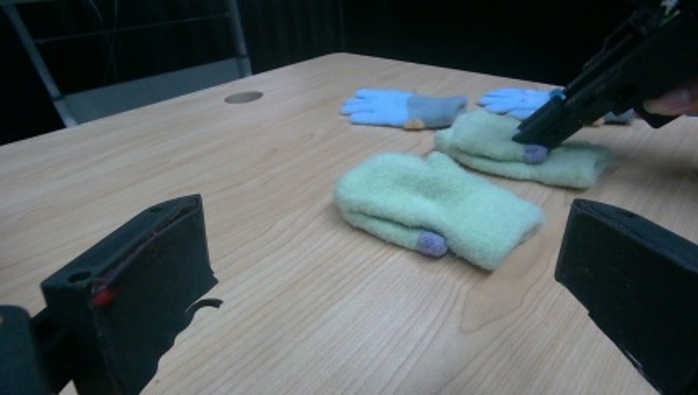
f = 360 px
A laser rangefinder at the camera fires one pulse that strikes both the green mitten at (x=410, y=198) and the blue glove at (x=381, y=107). Does the reflection off the green mitten come back later?
no

Which is nearer to bumping into the bottom border of the picture: the green mitten or the blue glove?
the green mitten

With y measured downward from the top of the image, whose center has the lower y number, the blue glove or the green mitten?
the blue glove

